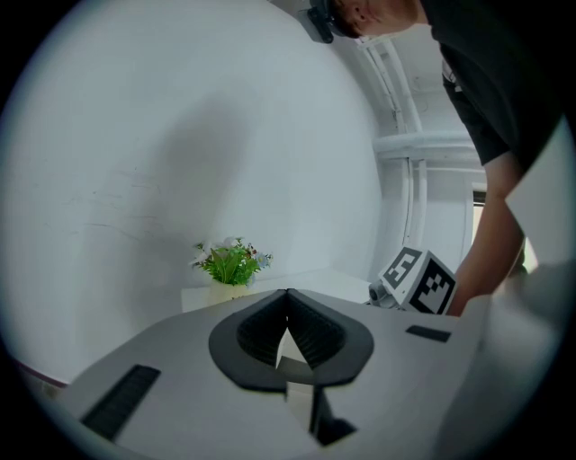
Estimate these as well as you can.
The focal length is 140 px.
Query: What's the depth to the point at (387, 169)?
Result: 151.1 cm.
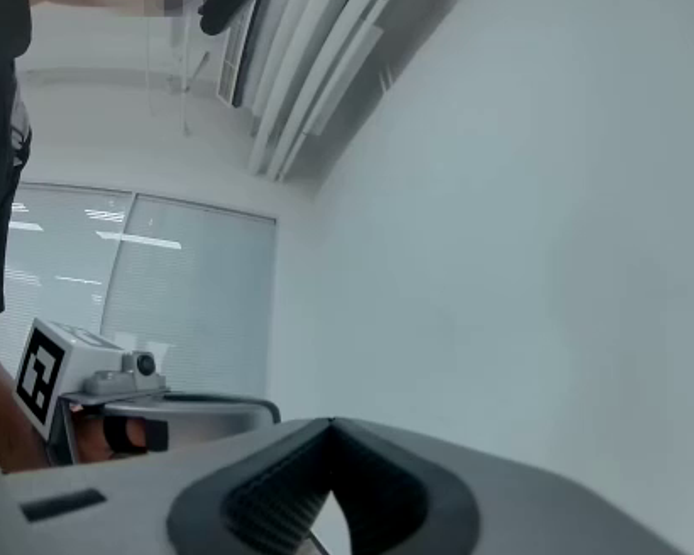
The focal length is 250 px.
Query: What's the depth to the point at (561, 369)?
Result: 42.1 cm.
